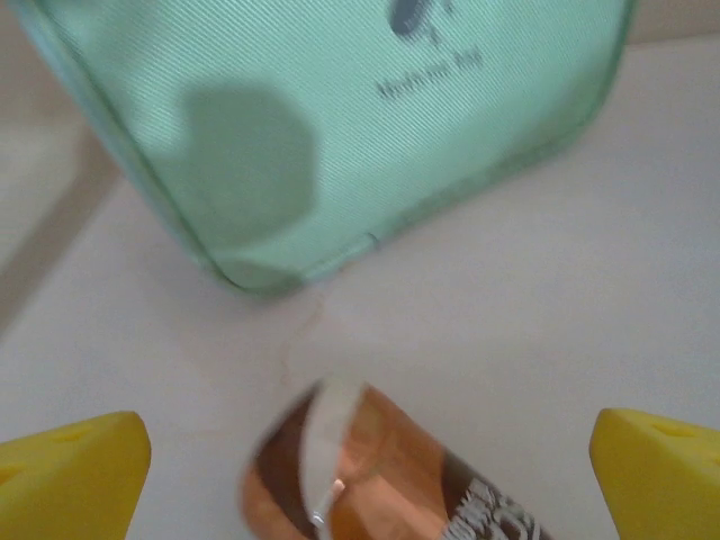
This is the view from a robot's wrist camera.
Question: For the fingers to point straight at the mint-green fabric zip case at pixel (338,124), how much horizontal and vertical travel is needed? I need it in cm. Format: JSON Positive means left and up.
Answer: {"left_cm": 1.2, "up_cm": 4.6}

Question: how far is the copper-brown round container at pixel (370,467) off the gripper centerline, left or right? I need it in cm. Format: JSON Use signs: + is left.
Answer: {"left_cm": -0.1}

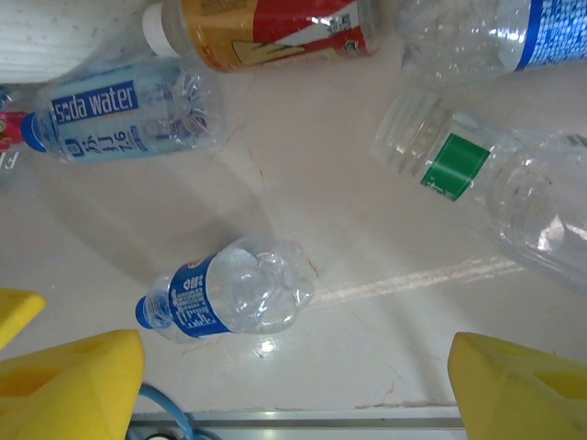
Question: For the fingers to point straight at the red-and-yellow bottle at pixel (276,27), how much horizontal and vertical travel is needed? I need it in cm. Format: JSON Positive means left and up.
Answer: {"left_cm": 1.0, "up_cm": 7.7}

Question: how far is the green label at pixel (456,167) off the gripper centerline, left or right? I need it in cm. Format: JSON Use signs: + is left.
Answer: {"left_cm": -7.0}

